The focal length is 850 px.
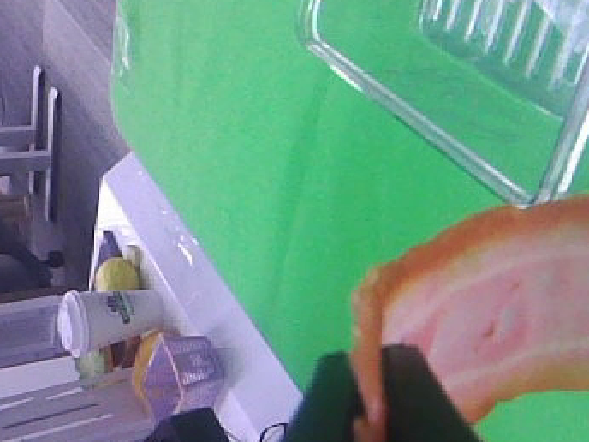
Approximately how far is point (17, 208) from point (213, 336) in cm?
277.9

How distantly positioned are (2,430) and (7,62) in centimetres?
286.1

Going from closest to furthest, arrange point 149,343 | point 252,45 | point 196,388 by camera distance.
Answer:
point 252,45, point 196,388, point 149,343

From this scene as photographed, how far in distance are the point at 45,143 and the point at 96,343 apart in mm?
2372

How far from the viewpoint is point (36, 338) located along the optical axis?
4.957 ft

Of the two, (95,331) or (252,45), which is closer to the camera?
(252,45)

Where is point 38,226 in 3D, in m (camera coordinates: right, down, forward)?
(-1.045, 0.022, 3.614)

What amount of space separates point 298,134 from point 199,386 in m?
0.675

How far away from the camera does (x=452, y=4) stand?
1.015ft

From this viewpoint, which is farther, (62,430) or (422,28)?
(62,430)

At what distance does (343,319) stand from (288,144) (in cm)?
9.2

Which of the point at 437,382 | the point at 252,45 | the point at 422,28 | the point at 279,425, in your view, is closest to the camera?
the point at 437,382

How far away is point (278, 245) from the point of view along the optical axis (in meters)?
0.449

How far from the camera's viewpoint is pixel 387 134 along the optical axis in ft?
1.169

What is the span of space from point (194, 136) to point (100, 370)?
2.693 ft

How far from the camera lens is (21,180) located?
3639mm

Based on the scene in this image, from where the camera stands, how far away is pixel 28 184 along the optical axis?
11.914 ft

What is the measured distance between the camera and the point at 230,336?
103.2cm

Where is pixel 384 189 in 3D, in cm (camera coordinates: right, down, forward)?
(3.8, -1.4, 36.3)

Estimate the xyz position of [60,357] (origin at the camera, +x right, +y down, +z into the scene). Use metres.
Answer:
(-0.398, 0.232, 1.514)

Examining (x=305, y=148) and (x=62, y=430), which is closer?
(x=305, y=148)

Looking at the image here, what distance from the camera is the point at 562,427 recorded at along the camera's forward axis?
287mm

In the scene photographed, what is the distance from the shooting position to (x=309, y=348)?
0.431 meters
